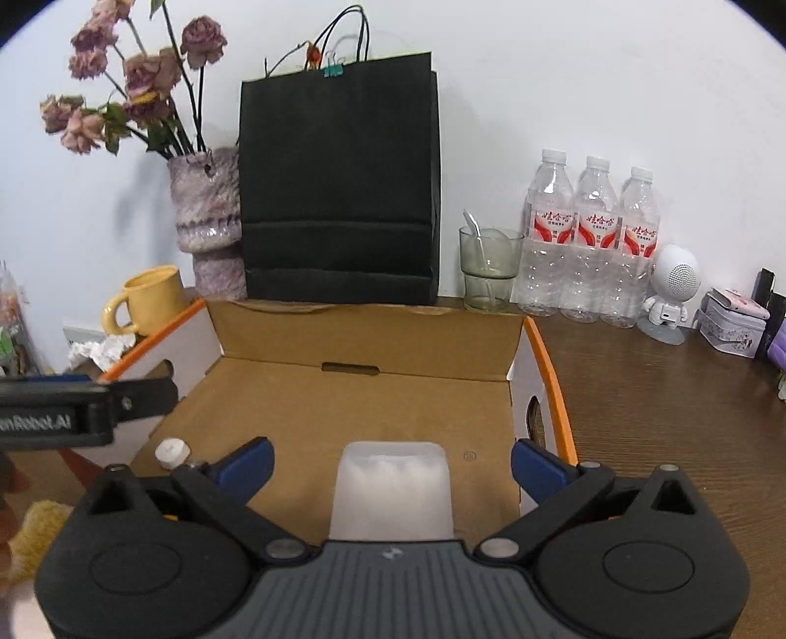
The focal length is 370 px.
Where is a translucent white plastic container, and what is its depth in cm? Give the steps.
Pixel: (391, 491)
Opposite edges: (334, 490), (451, 492)
Size in pixels = sqrt((451 - 334)^2 + (492 - 490)^2) = 117 px
True size: about 6.4 cm
Depth = focal length * true size / size in pixels = 370 * 6.4 / 117 = 20.2 cm
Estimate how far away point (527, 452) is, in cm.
12.1
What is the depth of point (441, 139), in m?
0.434
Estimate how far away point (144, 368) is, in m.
0.271
